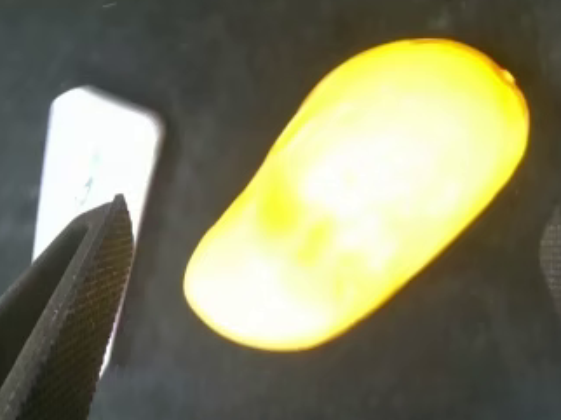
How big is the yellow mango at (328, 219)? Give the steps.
Actual size ≈ 11.6 cm
Opposite edges: (216, 332), (491, 57)
Size in pixels = √((491 − 216)² + (332 − 57)²) = 389 px
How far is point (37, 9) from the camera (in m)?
0.186
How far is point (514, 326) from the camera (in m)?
0.208
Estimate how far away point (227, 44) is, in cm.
18.0
